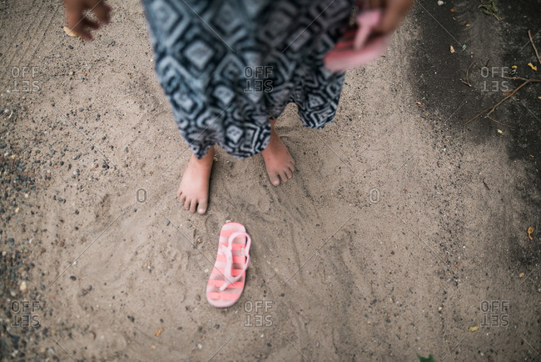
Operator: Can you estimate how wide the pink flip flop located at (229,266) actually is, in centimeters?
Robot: 7.6 cm
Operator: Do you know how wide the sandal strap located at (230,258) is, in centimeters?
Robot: 7.2 cm
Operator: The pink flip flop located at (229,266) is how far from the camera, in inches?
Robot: 32.2 in
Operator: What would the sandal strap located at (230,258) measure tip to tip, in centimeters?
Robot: 14.0 cm
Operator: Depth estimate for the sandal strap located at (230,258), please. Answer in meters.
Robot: 0.831 m
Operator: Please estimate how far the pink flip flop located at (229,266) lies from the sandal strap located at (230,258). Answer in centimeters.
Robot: 1.9 cm
